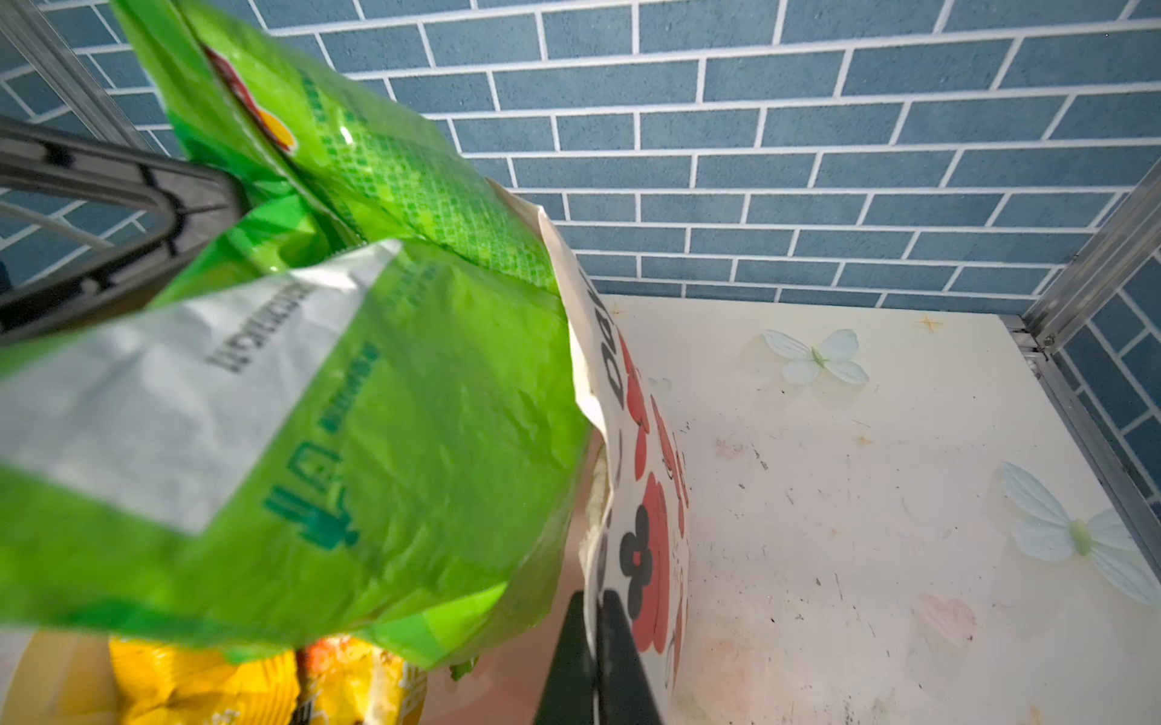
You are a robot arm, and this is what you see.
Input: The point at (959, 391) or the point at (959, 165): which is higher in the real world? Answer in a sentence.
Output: The one that's higher is the point at (959, 165).
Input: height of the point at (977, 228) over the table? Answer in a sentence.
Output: Relative to the table, the height of the point at (977, 228) is 9.2 cm.
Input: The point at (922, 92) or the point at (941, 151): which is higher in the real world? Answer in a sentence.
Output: Of the point at (922, 92) and the point at (941, 151), the point at (922, 92) is higher.
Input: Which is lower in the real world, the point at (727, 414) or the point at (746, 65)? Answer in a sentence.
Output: Of the point at (727, 414) and the point at (746, 65), the point at (727, 414) is lower.
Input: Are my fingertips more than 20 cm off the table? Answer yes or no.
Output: Yes
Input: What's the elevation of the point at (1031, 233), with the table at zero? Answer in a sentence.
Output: Measured up from the table, the point at (1031, 233) is at 8.9 cm.
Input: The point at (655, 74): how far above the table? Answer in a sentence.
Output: Relative to the table, the height of the point at (655, 74) is 23.9 cm.
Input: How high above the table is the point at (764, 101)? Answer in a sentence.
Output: Relative to the table, the height of the point at (764, 101) is 21.4 cm.
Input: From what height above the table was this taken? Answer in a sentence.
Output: The camera is 37.1 cm above the table.
